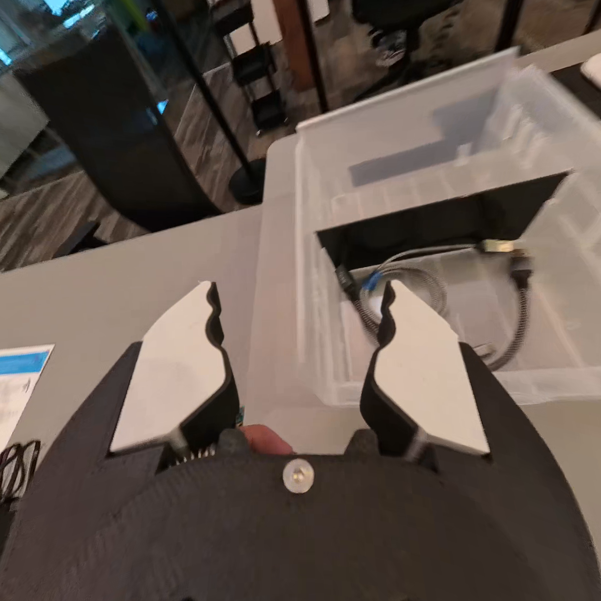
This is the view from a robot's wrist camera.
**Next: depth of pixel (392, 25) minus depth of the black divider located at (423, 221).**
97.0 cm

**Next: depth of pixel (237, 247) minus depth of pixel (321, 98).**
-104.2 cm

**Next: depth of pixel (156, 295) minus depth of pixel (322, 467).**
51.7 cm

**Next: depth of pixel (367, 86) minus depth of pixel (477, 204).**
172.4 cm

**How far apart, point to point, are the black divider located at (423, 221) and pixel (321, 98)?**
182.9 cm

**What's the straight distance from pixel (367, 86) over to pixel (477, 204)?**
235.8 cm

